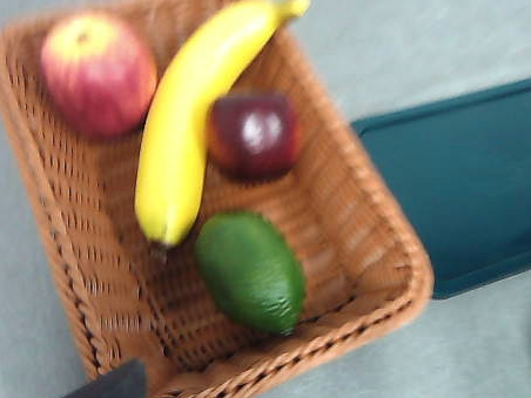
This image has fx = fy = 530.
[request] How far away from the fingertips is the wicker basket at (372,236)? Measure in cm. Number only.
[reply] 22.5
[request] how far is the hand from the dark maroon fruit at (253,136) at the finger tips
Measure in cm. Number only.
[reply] 24.7
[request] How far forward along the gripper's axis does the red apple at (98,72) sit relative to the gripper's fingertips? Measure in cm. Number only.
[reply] 24.6
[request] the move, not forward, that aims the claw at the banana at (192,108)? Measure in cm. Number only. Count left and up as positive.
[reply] 10.4, 3.0
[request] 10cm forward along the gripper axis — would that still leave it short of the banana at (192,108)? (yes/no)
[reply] yes
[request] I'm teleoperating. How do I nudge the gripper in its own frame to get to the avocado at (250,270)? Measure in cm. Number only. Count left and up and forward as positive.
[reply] 5.6, -5.1, 17.8
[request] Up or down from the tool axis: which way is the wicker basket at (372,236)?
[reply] down
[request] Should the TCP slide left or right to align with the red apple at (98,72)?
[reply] left
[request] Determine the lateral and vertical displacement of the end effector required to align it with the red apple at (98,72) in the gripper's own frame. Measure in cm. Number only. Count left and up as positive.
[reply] 15.5, 5.4
